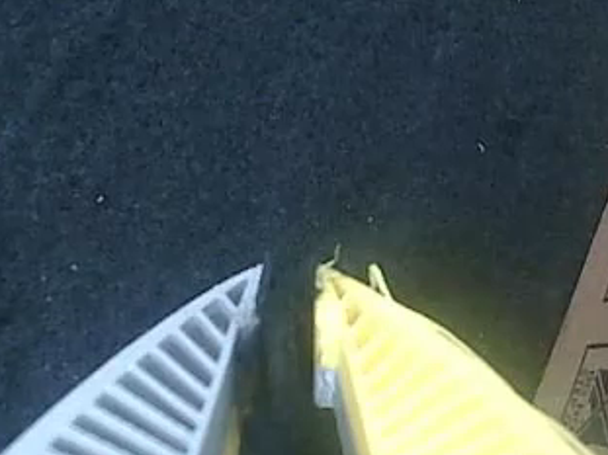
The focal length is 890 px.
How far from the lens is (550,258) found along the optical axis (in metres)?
0.174

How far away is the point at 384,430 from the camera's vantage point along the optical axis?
10.3 centimetres

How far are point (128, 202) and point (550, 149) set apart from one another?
8.3 cm

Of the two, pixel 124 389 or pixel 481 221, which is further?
pixel 481 221

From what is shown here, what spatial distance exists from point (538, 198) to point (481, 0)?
0.042 metres

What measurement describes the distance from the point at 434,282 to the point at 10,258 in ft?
0.247

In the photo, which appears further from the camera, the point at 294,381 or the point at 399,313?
the point at 294,381

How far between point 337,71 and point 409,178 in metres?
0.025

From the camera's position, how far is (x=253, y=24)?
0.553 feet

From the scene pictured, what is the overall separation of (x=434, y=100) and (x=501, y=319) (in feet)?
0.146

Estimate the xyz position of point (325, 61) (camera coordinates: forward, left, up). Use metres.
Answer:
(0.170, -0.004, 0.032)

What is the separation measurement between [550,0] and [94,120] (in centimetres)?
9.5

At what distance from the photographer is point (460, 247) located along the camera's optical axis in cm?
17.1

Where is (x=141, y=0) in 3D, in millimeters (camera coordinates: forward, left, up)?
(165, 30, 42)

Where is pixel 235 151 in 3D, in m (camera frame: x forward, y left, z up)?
(0.165, 0.013, 0.014)

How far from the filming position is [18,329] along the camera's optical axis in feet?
0.505

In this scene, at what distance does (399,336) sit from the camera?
11.7cm

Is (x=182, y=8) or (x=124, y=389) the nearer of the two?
(x=124, y=389)

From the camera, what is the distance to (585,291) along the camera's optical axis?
0.549ft

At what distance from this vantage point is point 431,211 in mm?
170

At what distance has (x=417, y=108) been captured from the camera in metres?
0.173
